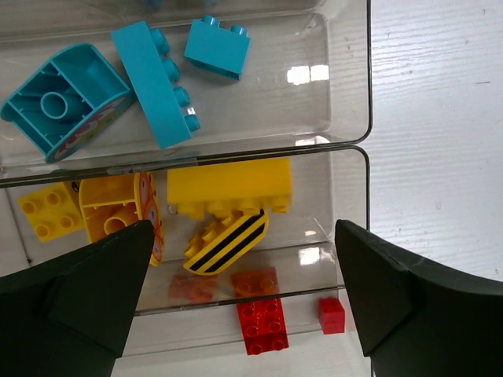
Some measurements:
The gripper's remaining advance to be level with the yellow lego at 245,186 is 2.6 centimetres.
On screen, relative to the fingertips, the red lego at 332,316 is lower.
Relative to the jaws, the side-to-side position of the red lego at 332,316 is 6.4 centimetres to the right.
